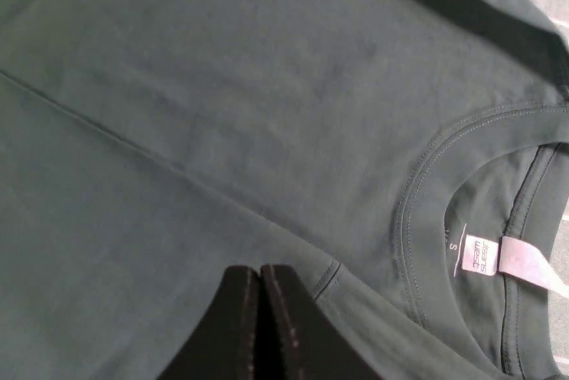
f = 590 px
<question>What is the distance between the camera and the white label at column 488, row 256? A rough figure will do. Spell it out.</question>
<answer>thirteen inches</answer>
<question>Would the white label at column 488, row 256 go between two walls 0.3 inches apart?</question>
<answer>no</answer>
